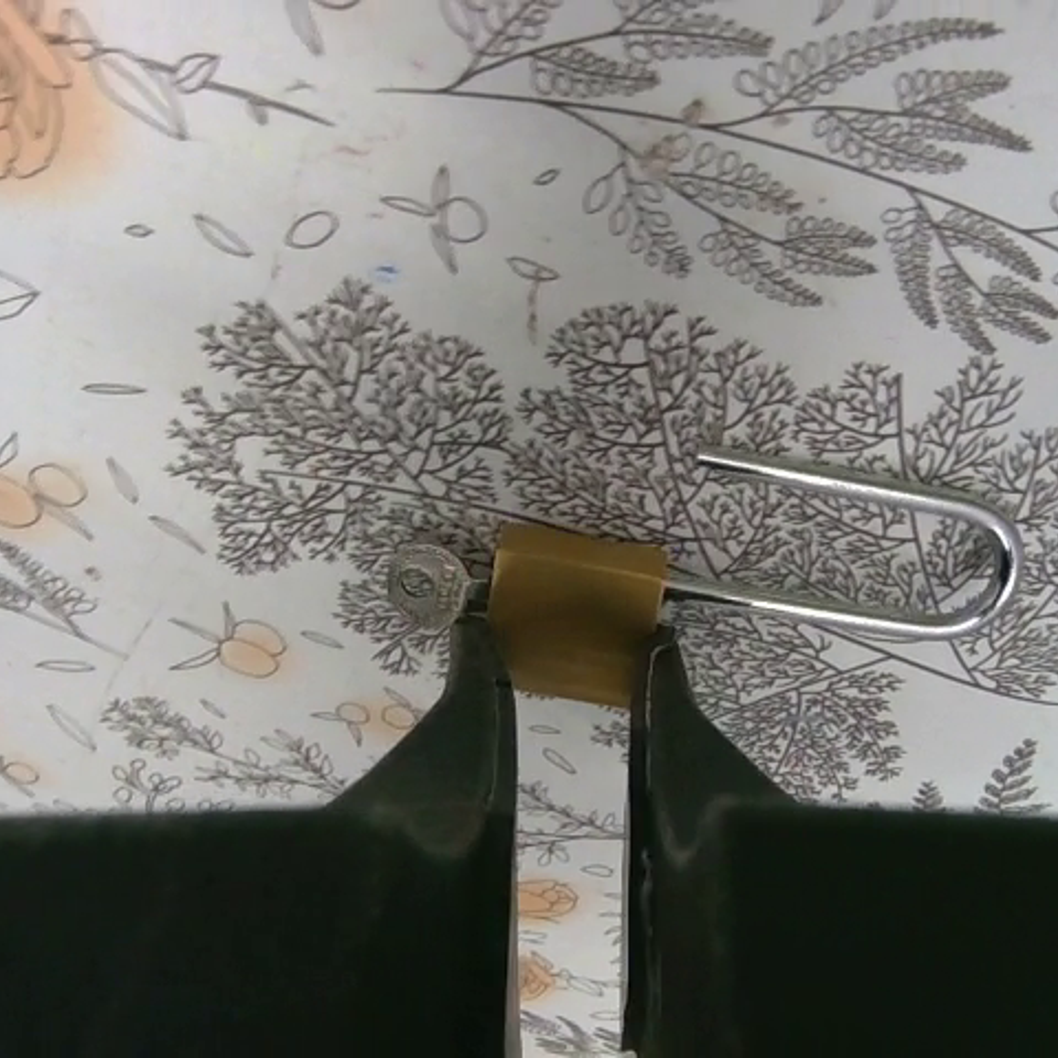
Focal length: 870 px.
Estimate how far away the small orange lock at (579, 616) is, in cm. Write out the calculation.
True size ≈ 2.6 cm
Endpoints: (490, 601), (653, 629)
Size in the image = √((653 - 490)² + (629 - 601)²) = 165 px
Distance = focal length × true size / size in the image = 870 × 2.6 / 165 = 13.7 cm
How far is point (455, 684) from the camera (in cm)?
11.6
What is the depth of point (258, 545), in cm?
14.4
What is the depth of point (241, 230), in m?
0.11
